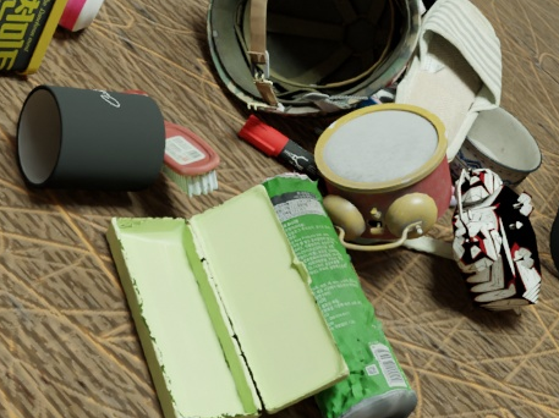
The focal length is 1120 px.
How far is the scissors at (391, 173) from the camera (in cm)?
111.4
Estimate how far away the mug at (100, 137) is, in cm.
88.0
